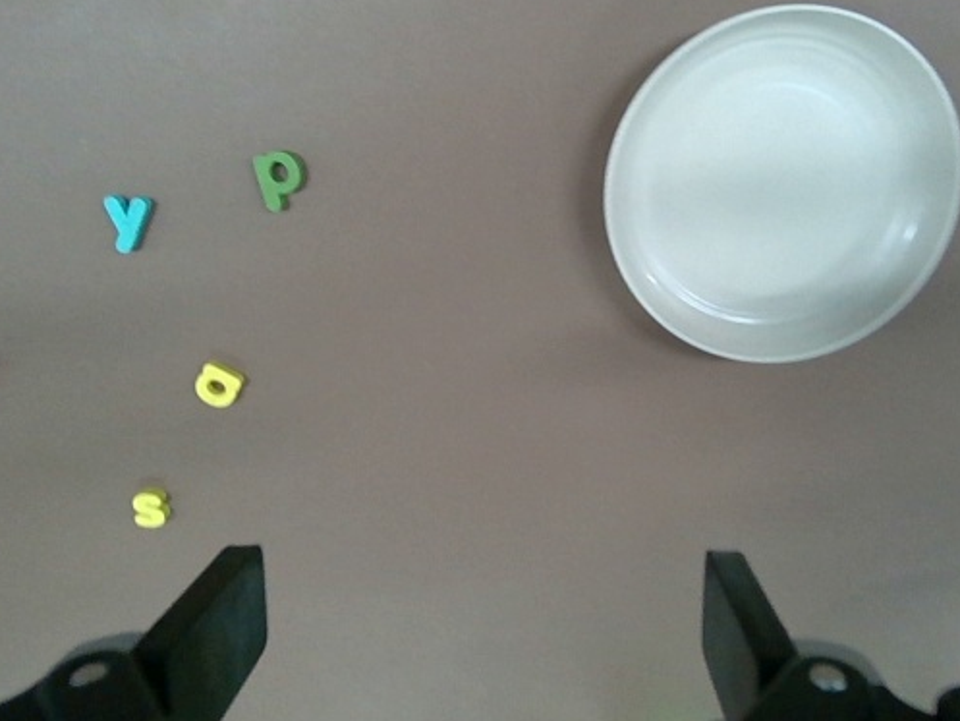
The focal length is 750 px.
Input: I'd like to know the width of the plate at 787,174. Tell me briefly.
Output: From the image, the width of the plate at 787,174 is estimated at 0.198 meters.
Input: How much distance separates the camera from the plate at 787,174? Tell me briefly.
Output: The plate at 787,174 is at a depth of 0.427 meters.
